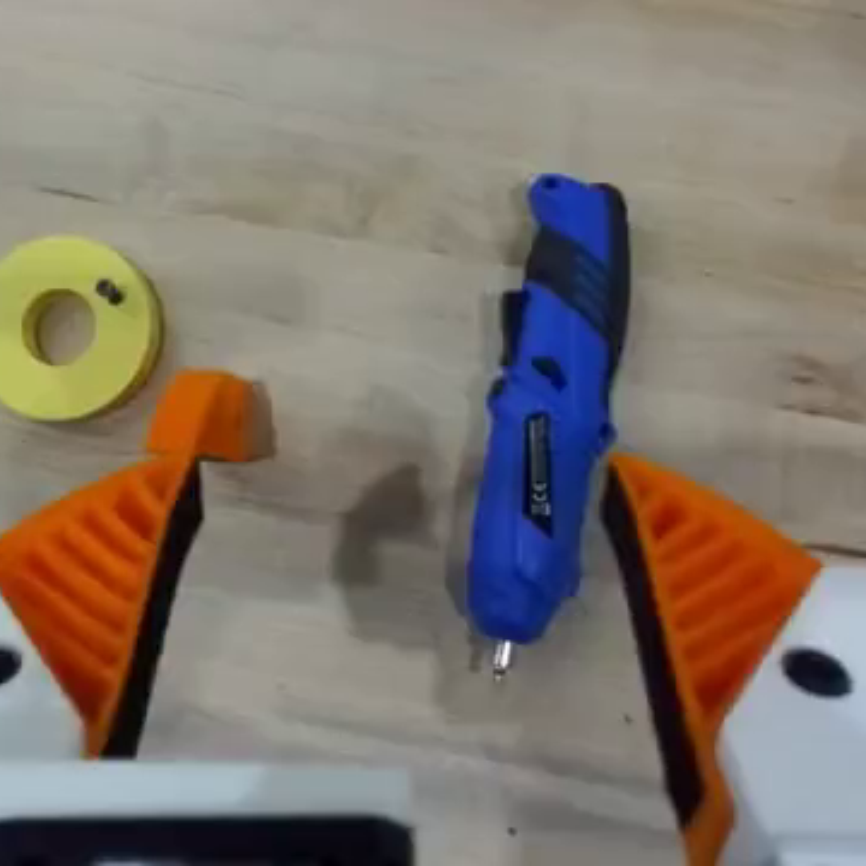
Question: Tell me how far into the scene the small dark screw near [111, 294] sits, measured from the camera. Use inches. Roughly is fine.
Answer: Roughly 16 in.

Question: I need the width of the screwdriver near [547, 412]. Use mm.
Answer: Roughly 54 mm.

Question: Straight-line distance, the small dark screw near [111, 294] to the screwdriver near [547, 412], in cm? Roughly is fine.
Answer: Roughly 21 cm.

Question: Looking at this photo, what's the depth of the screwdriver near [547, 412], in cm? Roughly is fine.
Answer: Roughly 37 cm.

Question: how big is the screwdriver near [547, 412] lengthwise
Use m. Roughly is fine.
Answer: Roughly 0.20 m.

